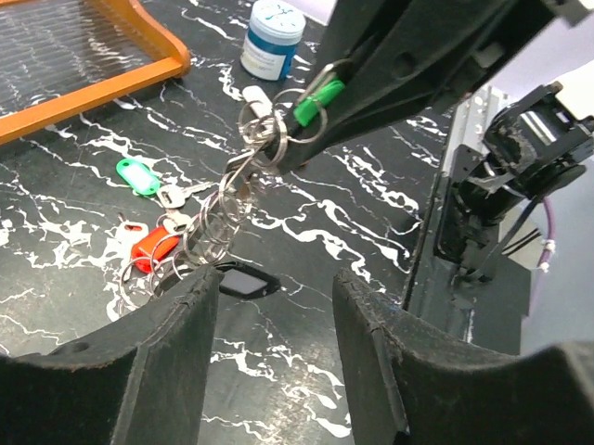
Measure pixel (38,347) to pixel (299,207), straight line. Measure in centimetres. 24.9
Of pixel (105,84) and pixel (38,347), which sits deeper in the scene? pixel (105,84)
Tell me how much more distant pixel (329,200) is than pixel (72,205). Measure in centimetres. 9.6
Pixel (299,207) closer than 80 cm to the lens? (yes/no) Yes.
